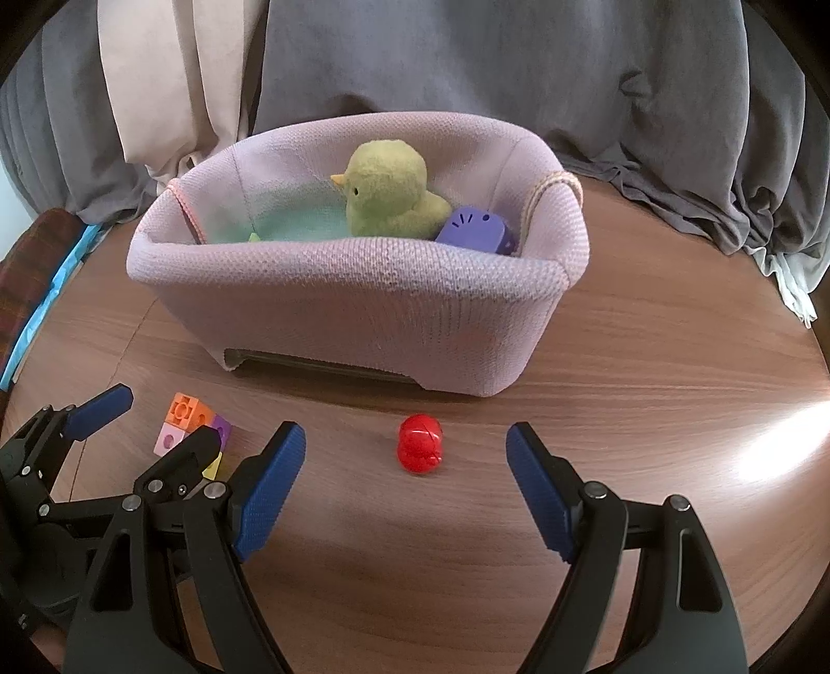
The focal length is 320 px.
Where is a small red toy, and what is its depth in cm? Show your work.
Location: (420, 444)
Endpoints: (397, 443), (442, 444)
Apparent size = √((442 - 397)² + (444 - 443)²) = 45 px
Physical size ≈ 2.1 cm
Depth = focal length · physical size / apparent size = 320 · 2.1 / 45 = 14.9 cm
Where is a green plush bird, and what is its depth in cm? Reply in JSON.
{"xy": [389, 192], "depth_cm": 15.2}
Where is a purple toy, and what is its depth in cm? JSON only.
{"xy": [474, 231], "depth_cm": 16.2}
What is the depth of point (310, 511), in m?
0.146
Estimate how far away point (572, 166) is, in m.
0.358
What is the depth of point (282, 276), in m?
0.100
